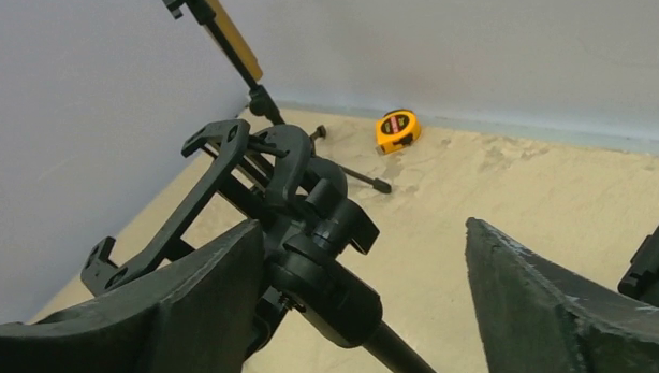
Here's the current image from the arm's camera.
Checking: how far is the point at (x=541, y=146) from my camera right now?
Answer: 0.489 meters.
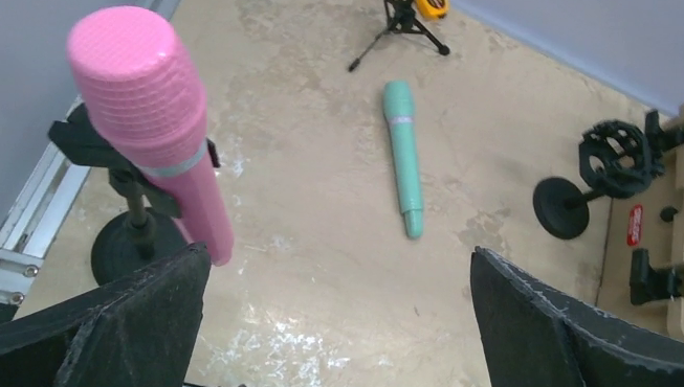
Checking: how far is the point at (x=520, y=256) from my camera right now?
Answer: 0.686 meters.
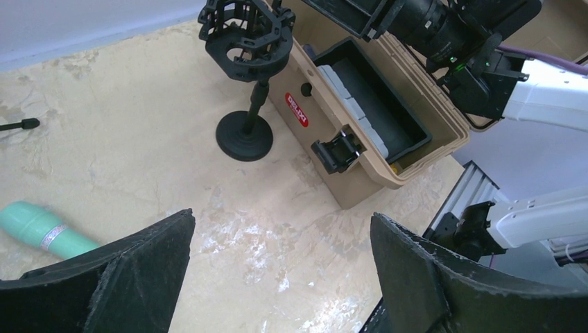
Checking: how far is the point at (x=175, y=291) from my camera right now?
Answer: 0.123 meters.
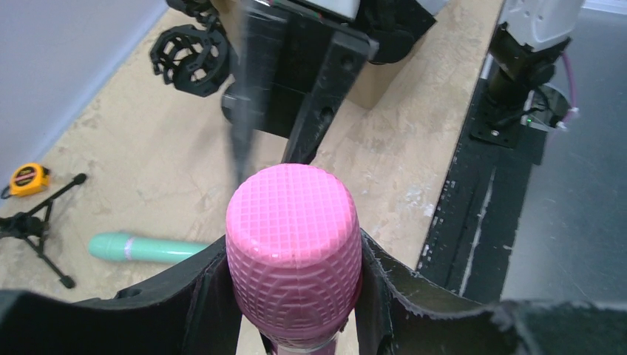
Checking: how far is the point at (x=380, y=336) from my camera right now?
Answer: 0.078 meters.
